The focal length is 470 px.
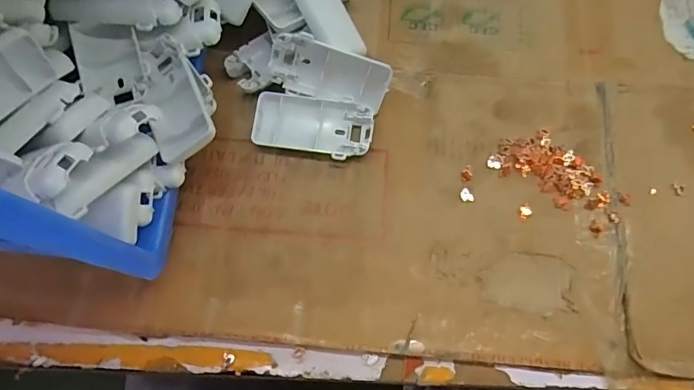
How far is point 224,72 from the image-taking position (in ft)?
1.311

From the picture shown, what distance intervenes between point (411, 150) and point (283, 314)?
0.542 feet

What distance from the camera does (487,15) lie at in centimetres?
42.5

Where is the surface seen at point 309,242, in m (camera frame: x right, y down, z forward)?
(-0.029, 0.037, 0.361)

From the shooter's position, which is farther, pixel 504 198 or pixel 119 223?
pixel 504 198

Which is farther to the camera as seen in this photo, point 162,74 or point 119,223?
point 162,74

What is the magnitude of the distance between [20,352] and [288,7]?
0.332m

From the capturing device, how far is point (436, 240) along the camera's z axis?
365mm

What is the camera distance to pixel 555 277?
35.7 centimetres

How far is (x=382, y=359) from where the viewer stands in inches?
13.47

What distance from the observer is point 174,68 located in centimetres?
35.3

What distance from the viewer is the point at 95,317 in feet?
1.137

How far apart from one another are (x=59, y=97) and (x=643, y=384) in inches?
17.35

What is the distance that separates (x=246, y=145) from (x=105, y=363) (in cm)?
19.4

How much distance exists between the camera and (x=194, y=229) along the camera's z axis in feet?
1.203

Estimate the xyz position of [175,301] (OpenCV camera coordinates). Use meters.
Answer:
(-0.128, 0.079, 0.349)

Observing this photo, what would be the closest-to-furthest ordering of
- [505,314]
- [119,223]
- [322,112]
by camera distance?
[119,223] < [505,314] < [322,112]

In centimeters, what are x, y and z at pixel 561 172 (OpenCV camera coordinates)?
(17.1, -1.8, 37.4)

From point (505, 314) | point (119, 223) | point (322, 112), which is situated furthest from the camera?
point (322, 112)

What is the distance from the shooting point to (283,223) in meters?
0.367

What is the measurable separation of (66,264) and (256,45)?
0.231 meters

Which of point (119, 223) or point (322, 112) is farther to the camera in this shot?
point (322, 112)

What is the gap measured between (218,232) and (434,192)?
0.570ft
